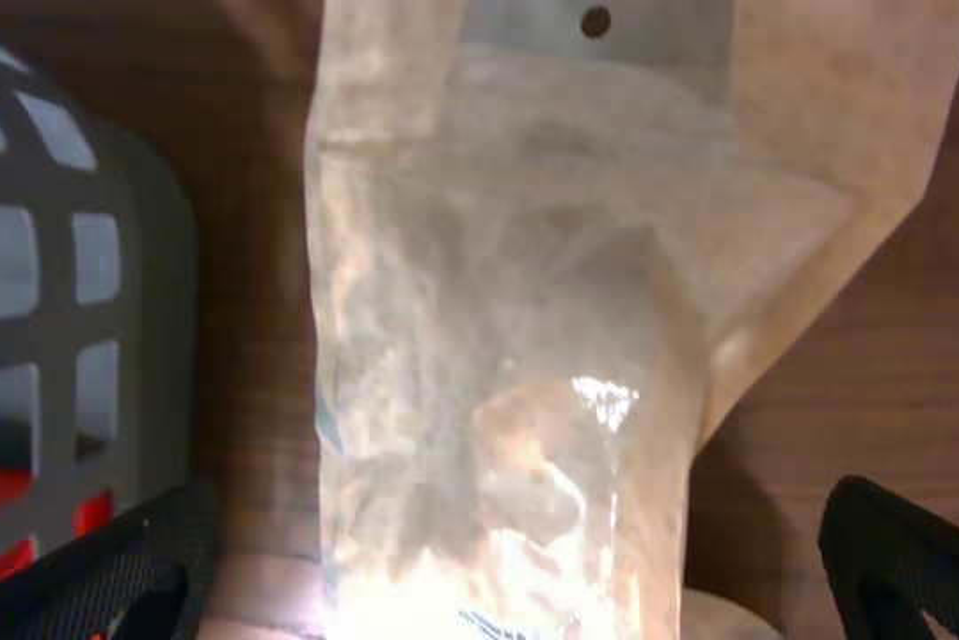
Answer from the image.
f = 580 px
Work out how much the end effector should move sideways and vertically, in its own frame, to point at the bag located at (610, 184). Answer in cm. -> Move the gripper 2.1 cm to the right and 4.2 cm up.
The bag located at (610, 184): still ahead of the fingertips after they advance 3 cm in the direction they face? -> Yes.
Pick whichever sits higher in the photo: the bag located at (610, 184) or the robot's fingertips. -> In the photo, the bag located at (610, 184) appears higher than the robot's fingertips.
